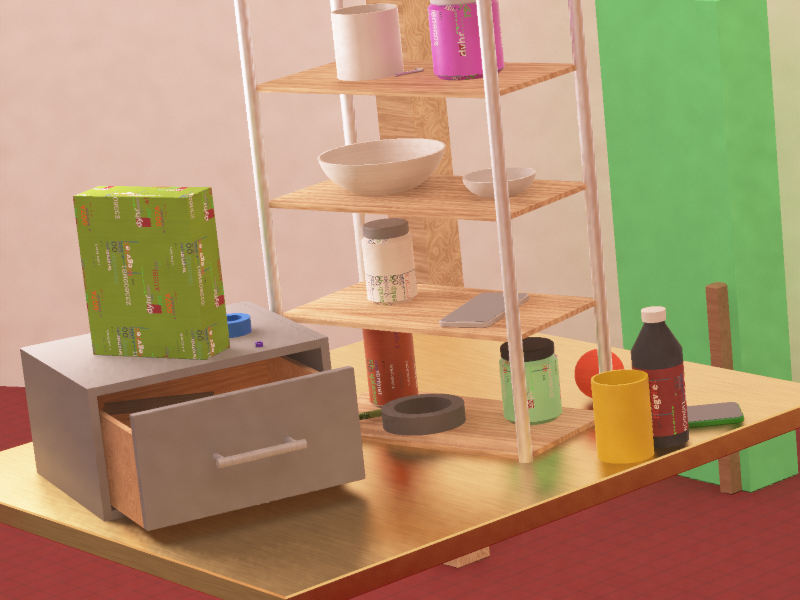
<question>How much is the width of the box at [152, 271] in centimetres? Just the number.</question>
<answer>18</answer>
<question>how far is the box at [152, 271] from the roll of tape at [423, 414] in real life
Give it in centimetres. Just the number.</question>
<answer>41</answer>
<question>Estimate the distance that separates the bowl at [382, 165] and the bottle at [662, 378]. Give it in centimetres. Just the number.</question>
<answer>44</answer>
